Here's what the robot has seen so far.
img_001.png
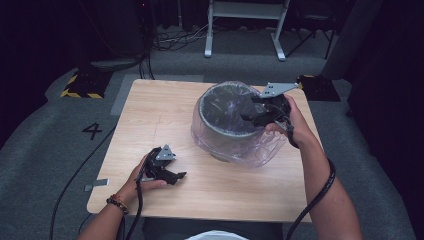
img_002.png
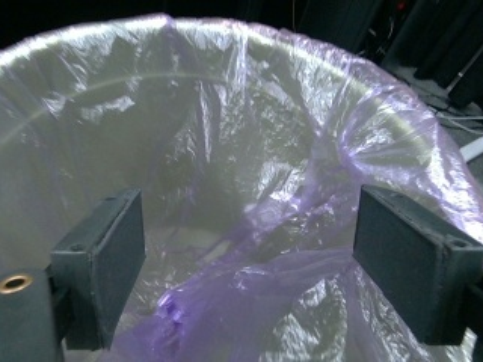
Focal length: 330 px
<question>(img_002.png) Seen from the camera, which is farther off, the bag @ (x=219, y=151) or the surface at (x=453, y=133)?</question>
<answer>The surface at (x=453, y=133) is further.</answer>
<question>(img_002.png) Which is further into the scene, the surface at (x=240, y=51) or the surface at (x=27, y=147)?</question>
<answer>That would be the surface at (x=240, y=51).</answer>
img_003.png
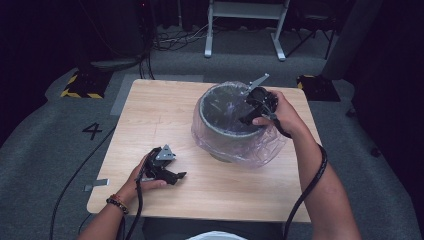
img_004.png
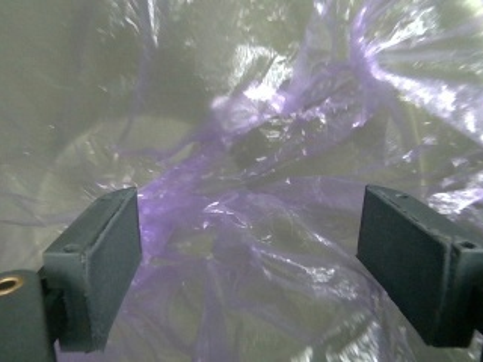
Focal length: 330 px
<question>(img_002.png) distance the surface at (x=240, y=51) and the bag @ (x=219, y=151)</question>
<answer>Best guess: 2.4 in.</answer>
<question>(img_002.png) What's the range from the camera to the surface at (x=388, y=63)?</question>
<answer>Around 58.7 in.</answer>
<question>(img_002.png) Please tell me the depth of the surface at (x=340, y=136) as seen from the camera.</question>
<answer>6.8 in or so.</answer>
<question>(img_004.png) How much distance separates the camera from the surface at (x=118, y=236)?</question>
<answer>3.2 in or so.</answer>
